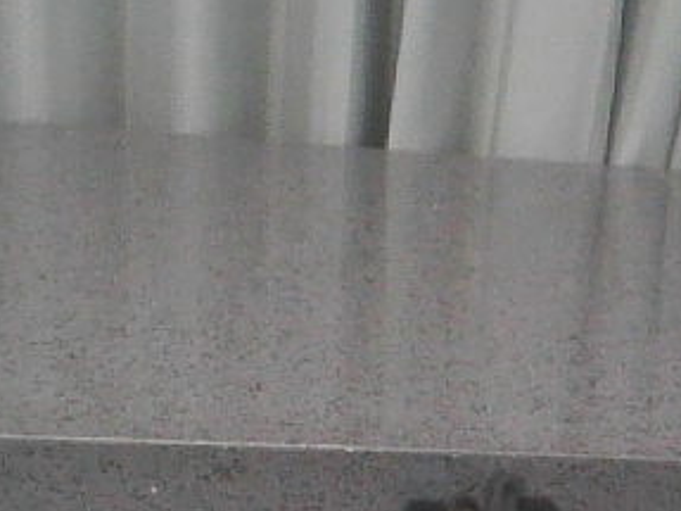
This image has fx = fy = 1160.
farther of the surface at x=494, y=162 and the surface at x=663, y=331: The surface at x=494, y=162.
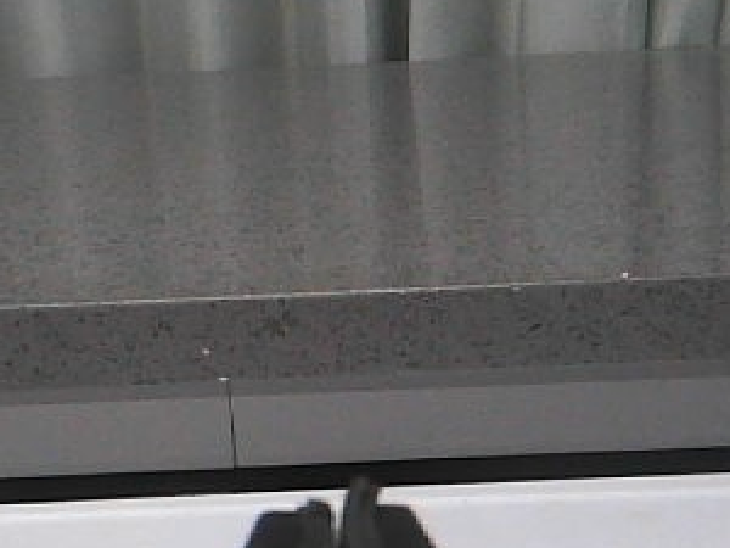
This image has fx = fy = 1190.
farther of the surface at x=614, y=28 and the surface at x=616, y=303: The surface at x=614, y=28.
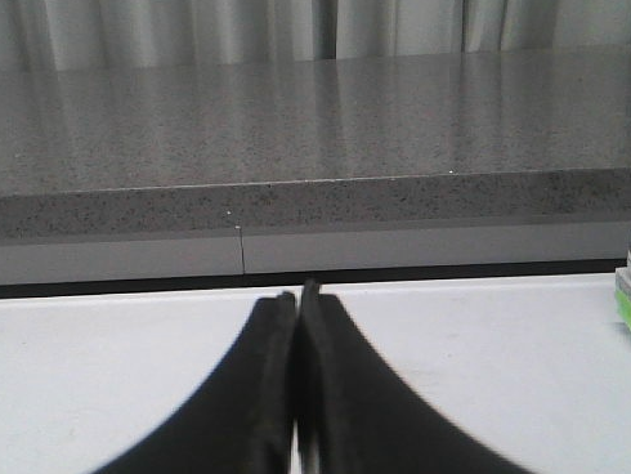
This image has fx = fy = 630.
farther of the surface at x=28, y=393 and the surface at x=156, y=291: The surface at x=156, y=291.
